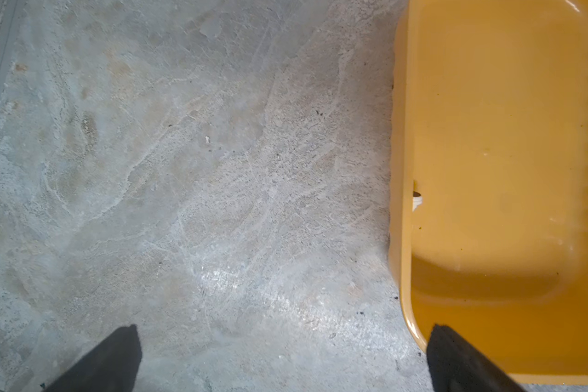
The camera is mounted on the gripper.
[INFO] end effector tip to the yellow tray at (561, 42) distance: 0.274 metres
